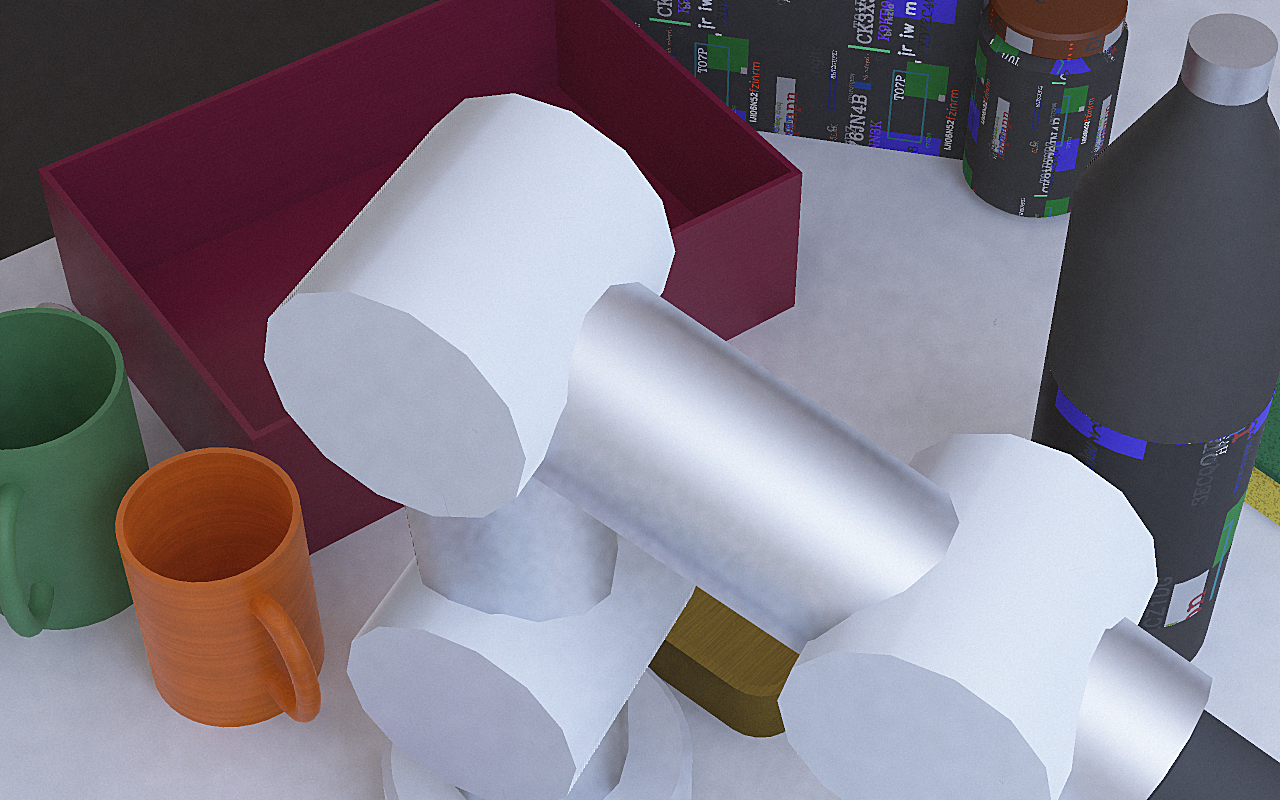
[INFO] the bottle at x=1176, y=315 distance from viewpoint: 839 mm
[INFO] which farther the spot at x=781, y=84 or the spot at x=790, y=765: The spot at x=781, y=84
[INFO] camera depth of the mug at x=64, y=473: 957 mm
[INFO] depth order the spot at x=1154, y=90 vs the spot at x=738, y=243 - farther: The spot at x=1154, y=90
[INFO] distance camera to the spot at x=173, y=714: 994 mm
[INFO] measured depth of the spot at x=105, y=282: 1082 mm
[INFO] the spot at x=781, y=84 to the bottle at x=1176, y=315 dist: 419 mm
